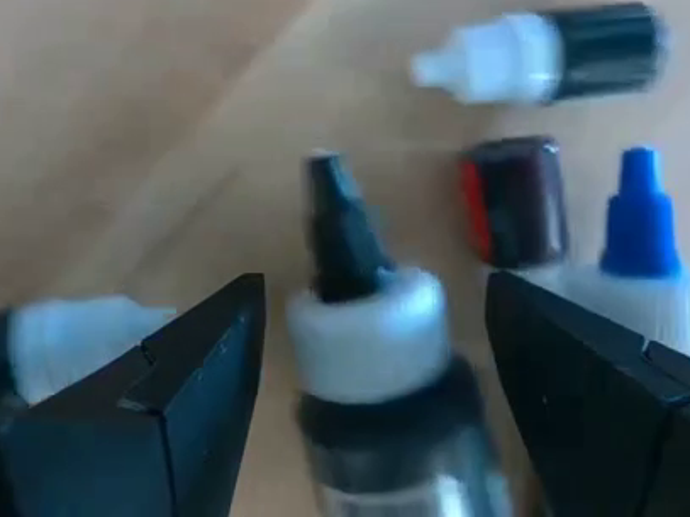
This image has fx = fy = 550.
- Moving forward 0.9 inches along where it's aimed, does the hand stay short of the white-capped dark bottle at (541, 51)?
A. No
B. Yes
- A
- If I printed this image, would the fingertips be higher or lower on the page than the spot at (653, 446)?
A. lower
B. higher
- B
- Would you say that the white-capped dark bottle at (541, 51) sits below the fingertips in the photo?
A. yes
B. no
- B
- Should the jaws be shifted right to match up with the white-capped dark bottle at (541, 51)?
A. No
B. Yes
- B
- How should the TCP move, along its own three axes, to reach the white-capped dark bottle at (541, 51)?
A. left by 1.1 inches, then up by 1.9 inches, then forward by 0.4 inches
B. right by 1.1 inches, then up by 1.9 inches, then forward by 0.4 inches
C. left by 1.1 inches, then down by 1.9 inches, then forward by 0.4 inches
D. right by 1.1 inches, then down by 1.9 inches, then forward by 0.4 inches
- B
